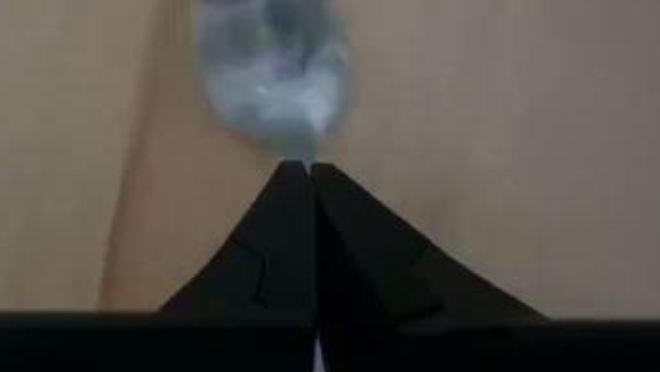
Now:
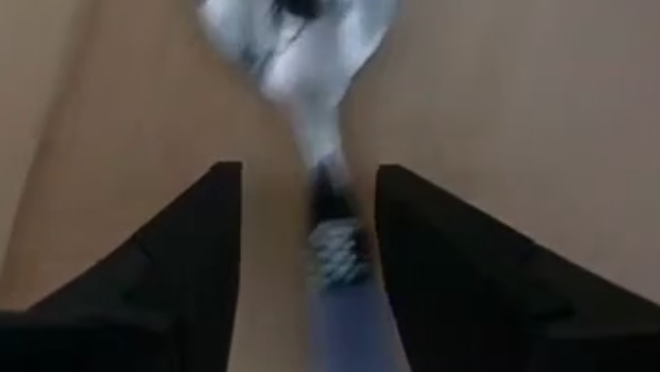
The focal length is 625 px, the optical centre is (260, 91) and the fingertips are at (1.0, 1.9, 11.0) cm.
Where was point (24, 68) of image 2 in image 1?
[106, 142]
